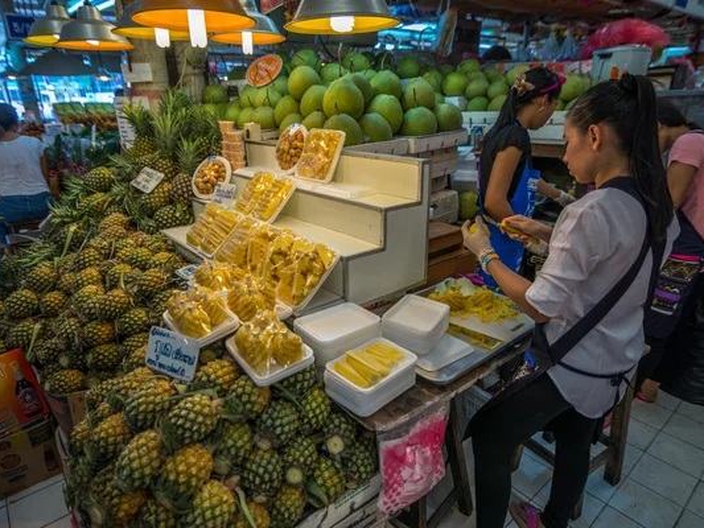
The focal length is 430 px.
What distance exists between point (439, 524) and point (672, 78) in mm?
5168

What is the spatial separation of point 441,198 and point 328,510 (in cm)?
251

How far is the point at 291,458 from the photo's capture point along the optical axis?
156cm

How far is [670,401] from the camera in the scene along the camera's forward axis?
3.35 m

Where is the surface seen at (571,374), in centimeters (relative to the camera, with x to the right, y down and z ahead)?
(83, 42, 165)

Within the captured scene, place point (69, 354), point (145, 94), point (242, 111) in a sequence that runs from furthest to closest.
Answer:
point (145, 94)
point (242, 111)
point (69, 354)

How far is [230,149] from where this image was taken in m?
3.50

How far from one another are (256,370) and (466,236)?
3.37ft

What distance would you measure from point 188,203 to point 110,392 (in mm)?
2100

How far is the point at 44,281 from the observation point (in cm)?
277

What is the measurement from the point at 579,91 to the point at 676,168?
1.56m

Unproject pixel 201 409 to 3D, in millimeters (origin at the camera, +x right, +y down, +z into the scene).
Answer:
(-514, 497, 1480)

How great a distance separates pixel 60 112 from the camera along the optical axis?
29.8 ft

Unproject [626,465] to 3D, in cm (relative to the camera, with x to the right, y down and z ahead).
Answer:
(173, 127, 274)

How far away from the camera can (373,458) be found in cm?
170

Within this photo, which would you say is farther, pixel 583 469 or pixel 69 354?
pixel 69 354

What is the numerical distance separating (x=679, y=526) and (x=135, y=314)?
3119mm

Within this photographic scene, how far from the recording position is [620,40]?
4576 mm

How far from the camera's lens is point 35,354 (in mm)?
2443

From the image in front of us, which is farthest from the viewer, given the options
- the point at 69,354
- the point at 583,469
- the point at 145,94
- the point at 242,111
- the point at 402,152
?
the point at 145,94

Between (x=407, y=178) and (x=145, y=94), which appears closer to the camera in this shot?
(x=407, y=178)

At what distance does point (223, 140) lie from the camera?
140 inches
